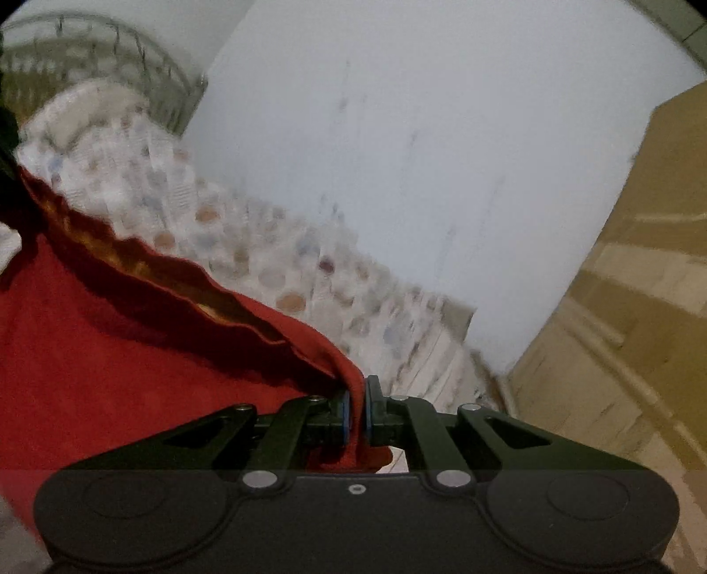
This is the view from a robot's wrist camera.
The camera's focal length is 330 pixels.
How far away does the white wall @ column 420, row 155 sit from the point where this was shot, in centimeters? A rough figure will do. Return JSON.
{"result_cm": 137}

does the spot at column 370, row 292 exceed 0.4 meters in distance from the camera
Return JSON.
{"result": true}

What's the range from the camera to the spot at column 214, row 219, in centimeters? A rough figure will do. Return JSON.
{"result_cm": 67}

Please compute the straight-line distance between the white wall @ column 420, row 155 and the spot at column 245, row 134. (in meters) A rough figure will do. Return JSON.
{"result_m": 0.94}

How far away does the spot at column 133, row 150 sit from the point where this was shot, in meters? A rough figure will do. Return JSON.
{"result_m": 0.70}

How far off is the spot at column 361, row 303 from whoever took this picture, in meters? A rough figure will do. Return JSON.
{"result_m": 0.73}

